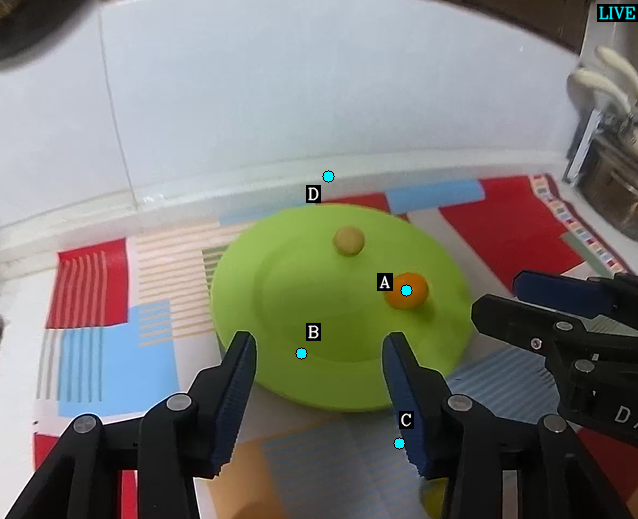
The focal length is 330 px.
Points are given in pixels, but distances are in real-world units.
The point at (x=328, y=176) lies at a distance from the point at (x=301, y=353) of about twenty centimetres.
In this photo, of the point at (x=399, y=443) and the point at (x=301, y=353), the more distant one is the point at (x=301, y=353).
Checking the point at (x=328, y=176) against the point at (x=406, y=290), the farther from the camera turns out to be the point at (x=328, y=176).
